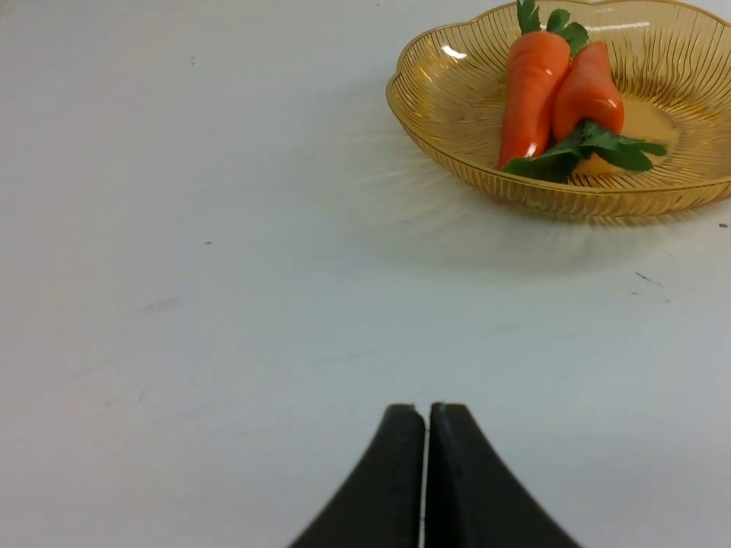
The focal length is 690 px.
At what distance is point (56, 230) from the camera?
1.271 feet

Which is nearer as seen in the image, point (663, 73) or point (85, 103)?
point (663, 73)

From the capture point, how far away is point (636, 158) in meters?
0.35

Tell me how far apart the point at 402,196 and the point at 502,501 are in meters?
0.32

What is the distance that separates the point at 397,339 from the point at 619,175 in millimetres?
173

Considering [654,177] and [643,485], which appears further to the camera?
[654,177]

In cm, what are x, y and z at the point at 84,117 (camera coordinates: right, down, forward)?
(-19.2, -10.7, 48.9)

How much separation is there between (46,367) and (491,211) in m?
0.23

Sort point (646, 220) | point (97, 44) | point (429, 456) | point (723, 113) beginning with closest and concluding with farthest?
point (429, 456)
point (646, 220)
point (723, 113)
point (97, 44)

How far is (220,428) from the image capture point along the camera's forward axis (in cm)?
27.4

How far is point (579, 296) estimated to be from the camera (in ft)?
1.03

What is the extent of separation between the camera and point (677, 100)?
43.2cm

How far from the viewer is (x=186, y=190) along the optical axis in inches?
16.10

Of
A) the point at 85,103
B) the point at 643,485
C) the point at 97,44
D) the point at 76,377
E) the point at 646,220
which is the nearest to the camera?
the point at 643,485

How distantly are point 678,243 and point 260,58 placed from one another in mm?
353

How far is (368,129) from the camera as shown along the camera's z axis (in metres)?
0.45

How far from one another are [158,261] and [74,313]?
4.7cm

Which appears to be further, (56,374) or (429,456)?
(56,374)

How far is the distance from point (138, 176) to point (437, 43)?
0.21 m

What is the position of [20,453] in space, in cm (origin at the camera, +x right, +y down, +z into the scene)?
(-13.2, 6.9, 27.4)

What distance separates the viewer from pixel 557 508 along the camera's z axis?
0.23 metres

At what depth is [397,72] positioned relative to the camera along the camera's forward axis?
42.1 centimetres

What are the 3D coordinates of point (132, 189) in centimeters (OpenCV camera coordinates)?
(-13.5, -4.9, 41.3)
